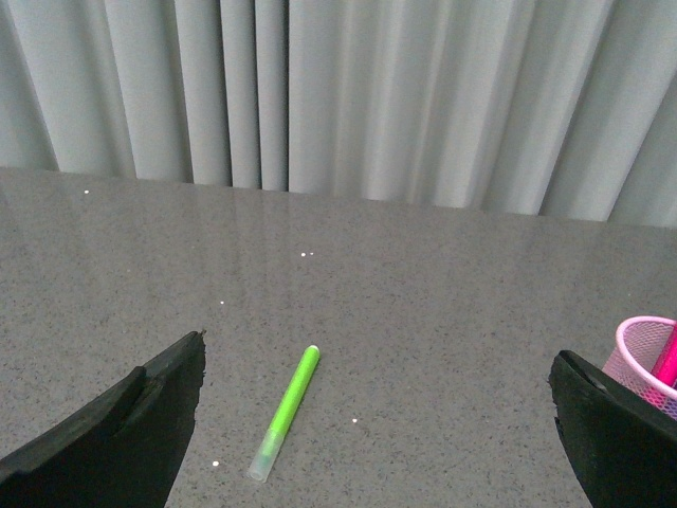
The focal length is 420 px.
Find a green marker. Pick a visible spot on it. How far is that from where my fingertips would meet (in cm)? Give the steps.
Where the fingertips would meet: at (375, 349), depth ≈ 10.2 cm
Green marker: at (261, 465), depth ≈ 31.5 cm
Ahead = object depth - fingertip depth = 31.5 - 10.2 = 21.3 cm
Right of the fingertips ≈ -6.6 cm
Down from the fingertips ≈ 13.2 cm
Distance = √(ahead² + right² + down²) = √(21.3² + (-6.6)² + 13.2²) = 25.9 cm
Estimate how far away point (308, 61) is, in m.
0.601
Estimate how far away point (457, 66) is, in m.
0.611
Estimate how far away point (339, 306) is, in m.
0.479
